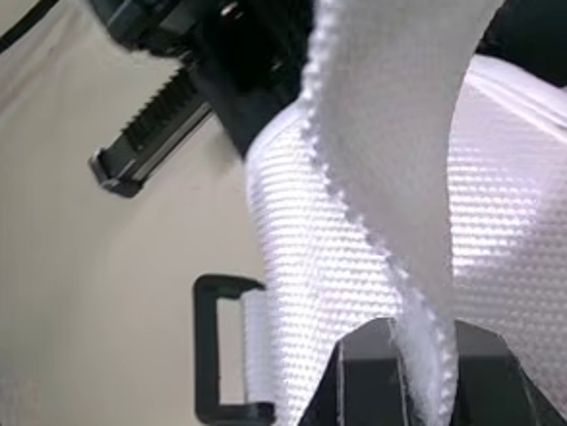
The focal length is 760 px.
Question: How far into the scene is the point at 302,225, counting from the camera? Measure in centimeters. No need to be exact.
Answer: Depth: 13 cm.

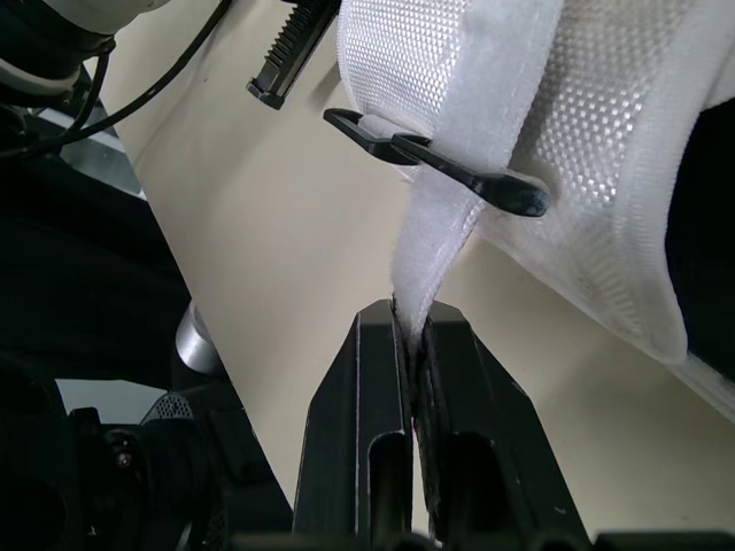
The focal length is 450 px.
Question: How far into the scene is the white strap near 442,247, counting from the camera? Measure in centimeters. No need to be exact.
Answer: Depth: 8 cm.

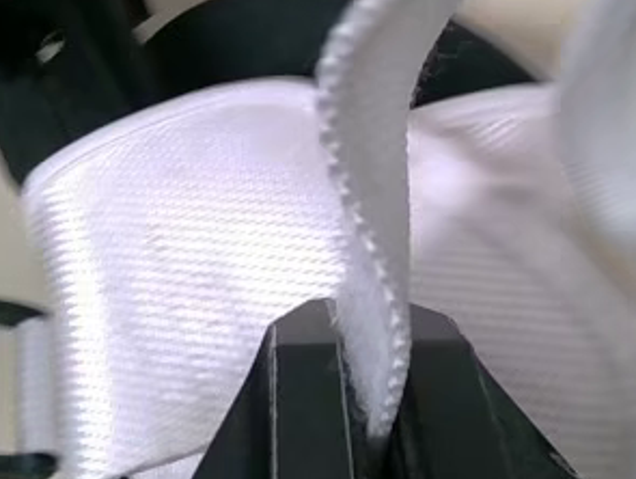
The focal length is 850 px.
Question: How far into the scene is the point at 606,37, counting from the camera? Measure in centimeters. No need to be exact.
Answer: Depth: 14 cm.

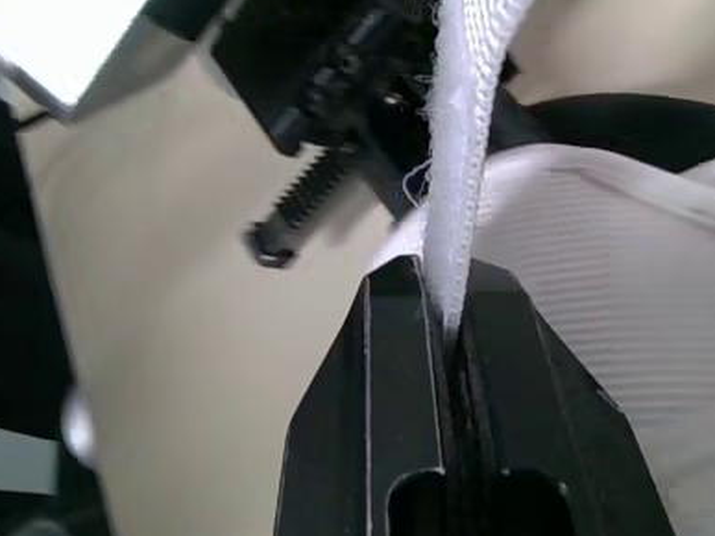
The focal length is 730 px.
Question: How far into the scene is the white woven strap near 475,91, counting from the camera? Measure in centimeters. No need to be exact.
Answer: Depth: 7 cm.

